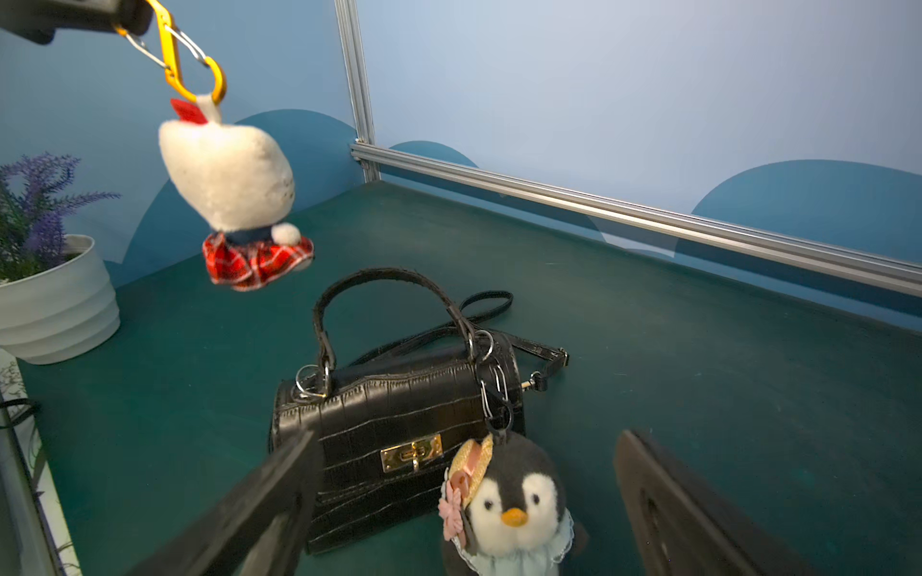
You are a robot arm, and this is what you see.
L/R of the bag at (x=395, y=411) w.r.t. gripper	Left
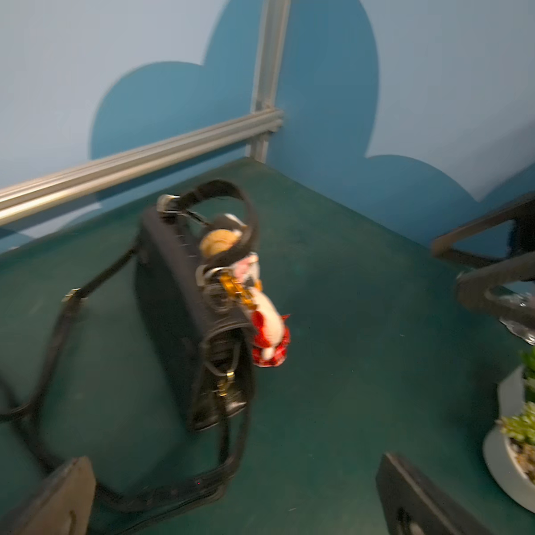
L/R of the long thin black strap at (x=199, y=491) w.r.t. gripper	Left
